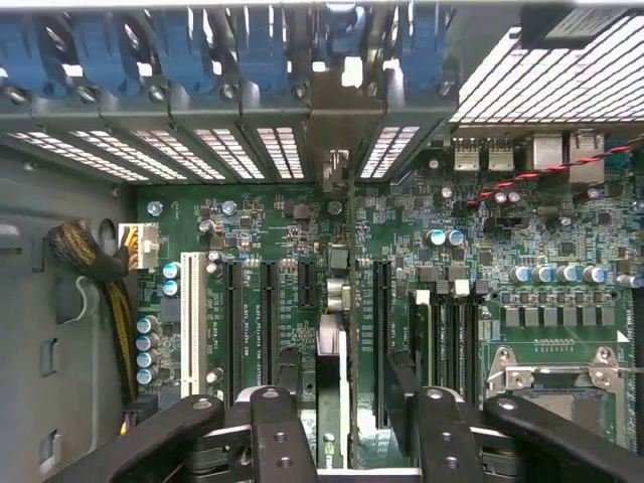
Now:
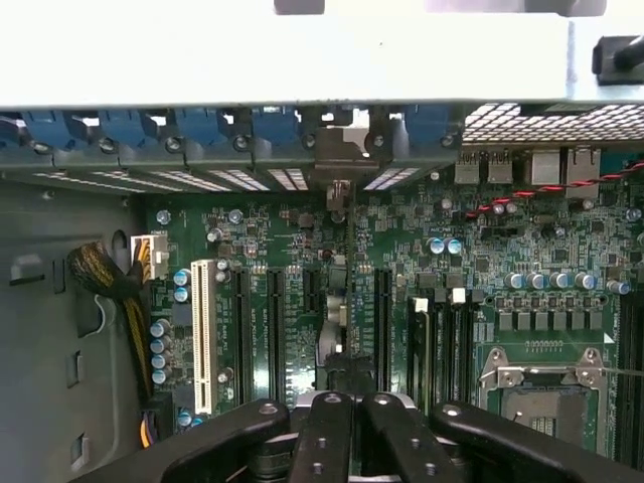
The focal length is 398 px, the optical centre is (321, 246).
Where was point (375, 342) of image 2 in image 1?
[375, 341]
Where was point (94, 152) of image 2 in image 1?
[74, 103]
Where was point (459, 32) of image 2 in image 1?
out of view
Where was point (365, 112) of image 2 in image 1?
[358, 59]
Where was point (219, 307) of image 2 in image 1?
[210, 303]
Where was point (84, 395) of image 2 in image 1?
[59, 388]
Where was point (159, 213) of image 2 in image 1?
[150, 204]
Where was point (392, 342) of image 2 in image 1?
[393, 341]
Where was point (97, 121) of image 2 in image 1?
[77, 69]
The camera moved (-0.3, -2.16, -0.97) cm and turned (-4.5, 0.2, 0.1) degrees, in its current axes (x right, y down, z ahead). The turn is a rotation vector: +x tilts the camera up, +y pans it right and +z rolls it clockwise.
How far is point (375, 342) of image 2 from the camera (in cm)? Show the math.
In image 1: (375, 341)
Lens distortion: small
Without the rotation = (375, 341) rotated by (4.5, -0.2, -0.1) degrees = (373, 308)
Disparity in y = 308 - 342 = -34 px
Pixels from centre = 308 - 246 = 62 px
Depth = (focal length * move down - pixels from centre * move ahead) / disparity = (398 * (-2.16) - 62 * (-0.97)) / (-34) = (-859.68 - (-60.14)) / (-34) = -799.54 / (-34) = 23.5 cm
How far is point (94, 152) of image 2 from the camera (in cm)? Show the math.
In image 1: (74, 103)
Lens distortion: small
Without the rotation = (74, 103) rotated by (4.5, -0.2, -0.1) degrees = (64, 67)
Disparity in y = 67 - 152 = -85 px
Pixels from centre = 67 - 246 = -179 px
Depth = (focal length * move down - pixels from centre * move ahead) / disparity = (398 * (-2.16) - (-179) * (-0.97)) / (-85) = (-859.68 - 173.63) / (-85) = -1033.31 / (-85) = 12.2 cm
